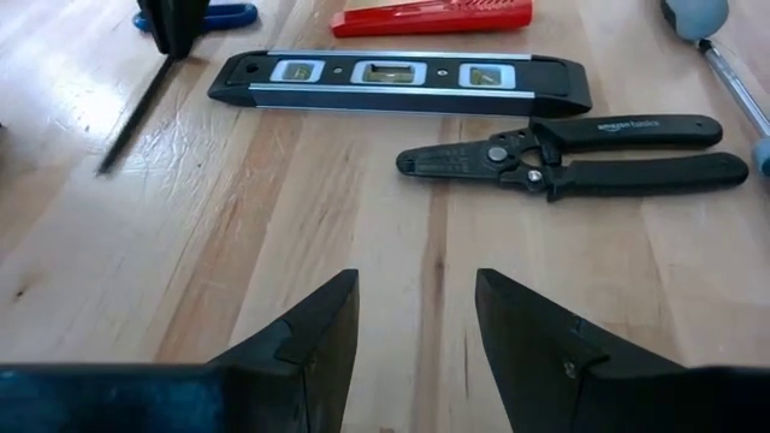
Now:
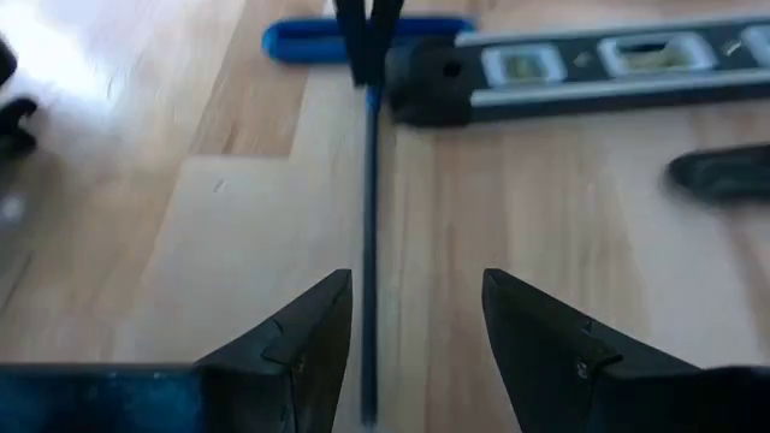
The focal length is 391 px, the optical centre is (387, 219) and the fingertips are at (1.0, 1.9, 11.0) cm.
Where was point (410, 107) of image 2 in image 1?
[216, 87]
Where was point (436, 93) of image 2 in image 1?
[235, 80]
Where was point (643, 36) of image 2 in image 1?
[385, 62]
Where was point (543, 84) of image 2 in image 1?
[303, 83]
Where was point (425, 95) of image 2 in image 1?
[228, 81]
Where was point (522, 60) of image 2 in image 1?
[301, 68]
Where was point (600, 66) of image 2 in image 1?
[349, 77]
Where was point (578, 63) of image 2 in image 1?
[333, 73]
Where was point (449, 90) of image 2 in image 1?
[243, 80]
